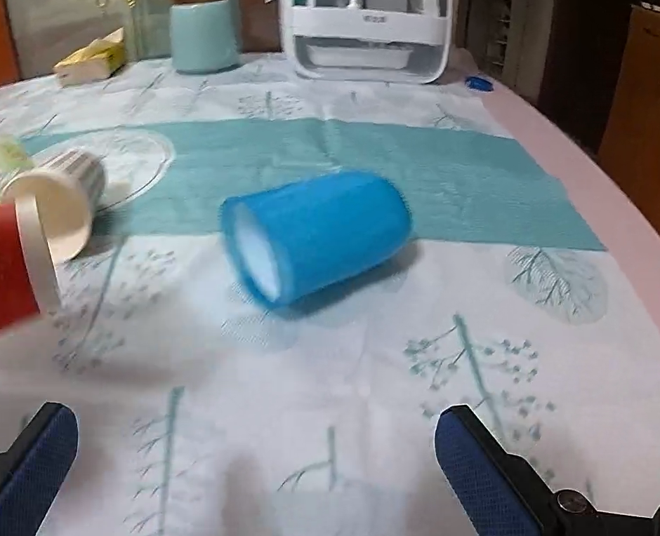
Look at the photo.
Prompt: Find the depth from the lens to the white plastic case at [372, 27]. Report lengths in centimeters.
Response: ~56.1 cm.

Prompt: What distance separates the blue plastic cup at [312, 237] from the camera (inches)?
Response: ~9.0 in.

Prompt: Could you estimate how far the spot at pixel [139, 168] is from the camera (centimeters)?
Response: ~38.1 cm.

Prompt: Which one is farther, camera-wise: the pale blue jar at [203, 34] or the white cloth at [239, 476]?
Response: The pale blue jar.

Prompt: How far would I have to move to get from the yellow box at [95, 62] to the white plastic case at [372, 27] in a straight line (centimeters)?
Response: ~47.8 cm.

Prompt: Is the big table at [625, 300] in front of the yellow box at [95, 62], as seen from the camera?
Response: Yes.

